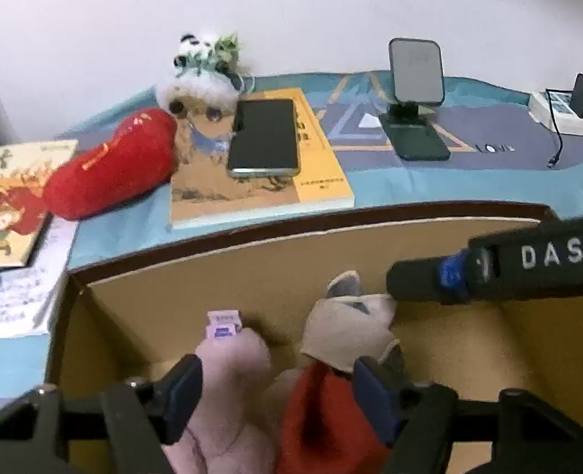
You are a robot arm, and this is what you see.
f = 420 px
Query: Estimate depth: the pink plush seen at 231,395. Answer in a sentence.
Result: The depth of the pink plush seen at 231,395 is 0.200 meters.
Query: Am I right that the power strip seen at 569,113 is closer to the camera than the grey-beige plush seen at 344,333, or not?
Result: no
Query: Which is farther away in this picture, the picture book seen at 7,209 or point 283,111? Answer in a sentence.
Result: For the picture book seen at 7,209 versus point 283,111, the deeper object is point 283,111.
Query: Could you estimate how far the panda plush seen at 206,68 is from the camera? Answer in a sentence.
Result: Looking through the camera, the panda plush seen at 206,68 is about 0.478 meters away.
Query: Distance of the pink plush seen at 231,395 relative to the panda plush seen at 206,68? Answer in a sentence.
Result: A straight line from the panda plush seen at 206,68 to the pink plush seen at 231,395 would be 0.407 meters long.
